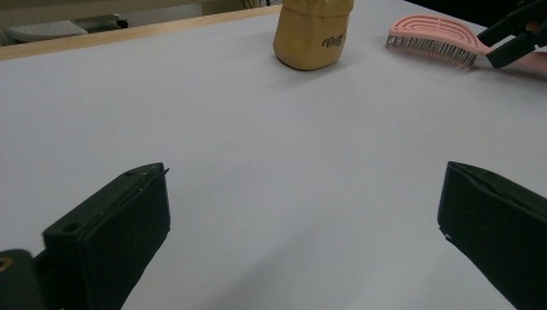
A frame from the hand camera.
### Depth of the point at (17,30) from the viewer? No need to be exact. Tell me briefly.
I'd say 141 cm.

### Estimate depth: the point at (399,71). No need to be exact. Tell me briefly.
Estimated at 34 cm.

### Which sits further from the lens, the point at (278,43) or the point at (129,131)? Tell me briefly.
I'd go with the point at (278,43).

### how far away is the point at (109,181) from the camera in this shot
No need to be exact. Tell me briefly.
It's about 18 cm away.

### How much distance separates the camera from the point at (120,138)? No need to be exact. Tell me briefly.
About 22 cm.

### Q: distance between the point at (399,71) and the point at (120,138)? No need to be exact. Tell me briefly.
About 32 cm, straight-line.

